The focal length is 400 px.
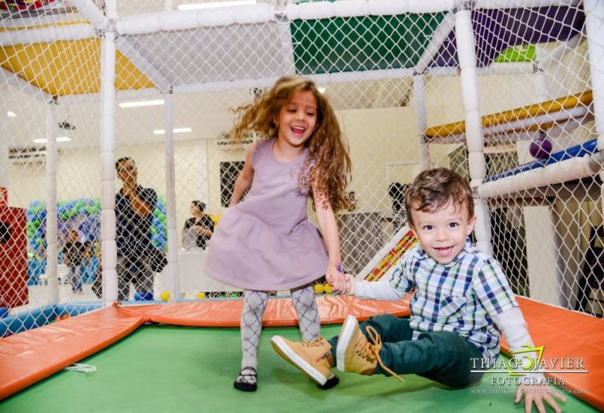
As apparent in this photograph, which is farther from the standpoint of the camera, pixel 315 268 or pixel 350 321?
pixel 315 268

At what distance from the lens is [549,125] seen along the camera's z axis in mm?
1452

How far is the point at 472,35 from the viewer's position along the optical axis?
1632 mm

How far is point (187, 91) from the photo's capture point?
2.31m

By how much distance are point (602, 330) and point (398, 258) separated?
4.04 feet

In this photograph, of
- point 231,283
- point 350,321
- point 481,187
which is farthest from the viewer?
point 481,187

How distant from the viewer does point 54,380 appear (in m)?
0.92

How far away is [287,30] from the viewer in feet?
5.84

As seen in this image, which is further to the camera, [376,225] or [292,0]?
[376,225]

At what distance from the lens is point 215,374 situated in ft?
3.18

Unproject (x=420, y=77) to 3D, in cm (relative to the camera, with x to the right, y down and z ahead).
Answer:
(68, -74, 229)

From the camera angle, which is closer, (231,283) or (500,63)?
(231,283)

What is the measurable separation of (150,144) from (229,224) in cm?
617

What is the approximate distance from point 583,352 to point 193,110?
15.2ft

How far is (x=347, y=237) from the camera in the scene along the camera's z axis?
3264mm

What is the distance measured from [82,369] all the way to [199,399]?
0.36 metres

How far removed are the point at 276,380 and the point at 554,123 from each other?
4.22 ft

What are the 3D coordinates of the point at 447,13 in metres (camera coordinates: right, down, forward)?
(0.62, -0.82, 1.69)

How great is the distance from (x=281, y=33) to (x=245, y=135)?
0.78 meters

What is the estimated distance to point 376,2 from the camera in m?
1.67

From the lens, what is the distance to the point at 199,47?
75.5 inches

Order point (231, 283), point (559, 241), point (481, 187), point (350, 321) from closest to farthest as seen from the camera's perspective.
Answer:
1. point (350, 321)
2. point (231, 283)
3. point (481, 187)
4. point (559, 241)

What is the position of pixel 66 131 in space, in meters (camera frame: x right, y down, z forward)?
(-3.53, -1.11, 5.95)
